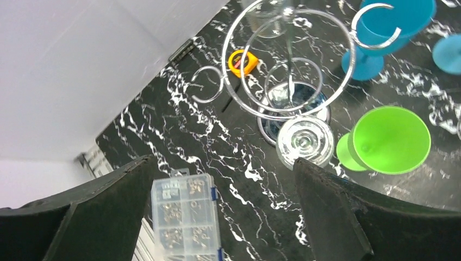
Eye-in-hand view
Question: Is the yellow tape measure @ [234, 62] to the gripper's left or to its right?
Answer: right

Question: Tell me the sideways offset of the blue goblet @ [410, 16] relative to the end effector.
Answer: right 26.5 cm

Question: Is the blue goblet @ [410, 16] still farther away than 40 cm along the line the tool tip is pointing?
Answer: no

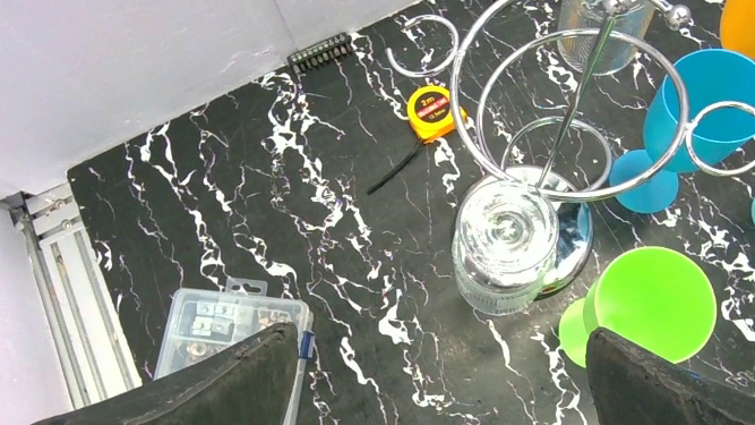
Question: Is the yellow tape measure @ [427, 108] to the gripper's left or to its right?
Answer: left

Question: Is the yellow tape measure @ [427, 108] still farther away than 20 cm along the line the tool tip is pointing?
Answer: yes

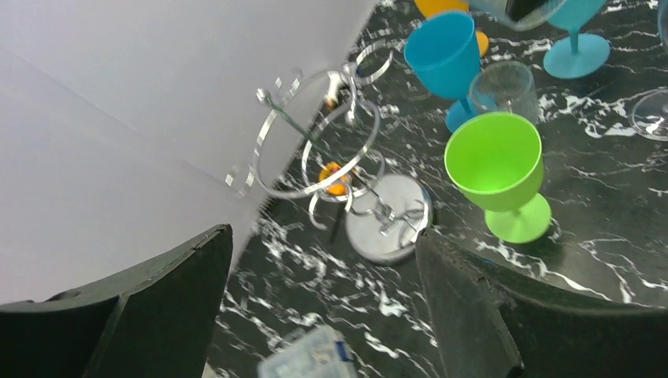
Question: Is the green goblet @ [495, 169] to the gripper's left or to its right?
Answer: right

Question: Is the green goblet @ [495, 169] still farther away than 10 cm along the line the tool tip is pointing?
Answer: yes

